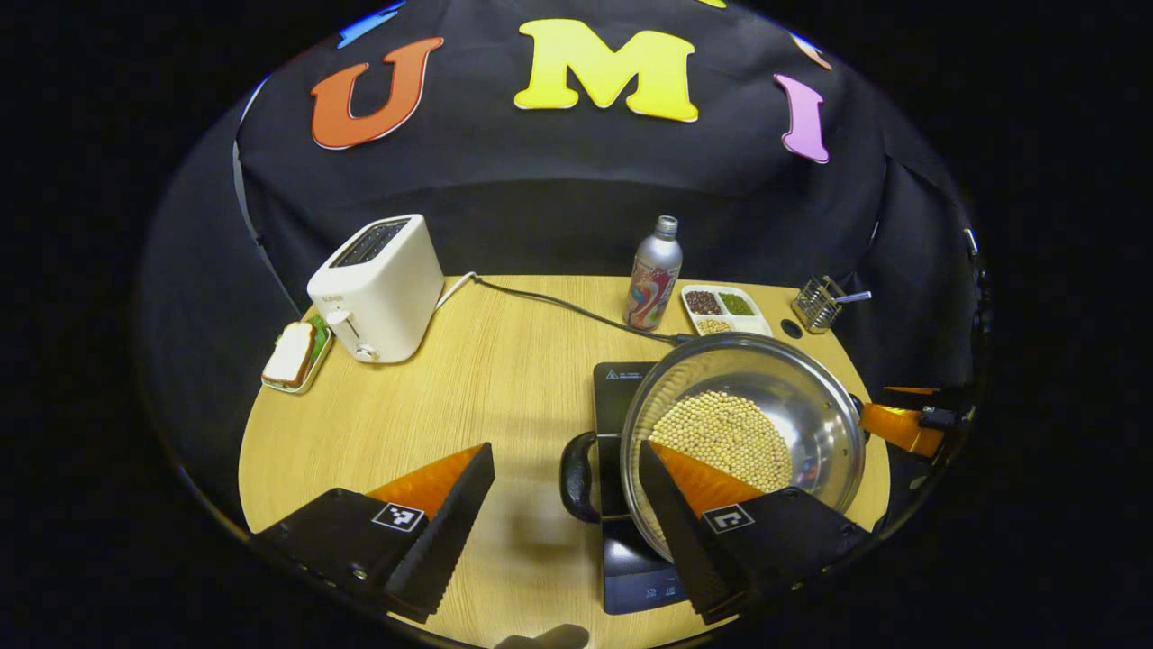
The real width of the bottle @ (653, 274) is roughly 0.048 m.
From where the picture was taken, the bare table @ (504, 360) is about 0.314 m away.
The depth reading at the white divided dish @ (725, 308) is 0.375 m.
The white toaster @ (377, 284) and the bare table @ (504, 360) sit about 0.165 m from each other.
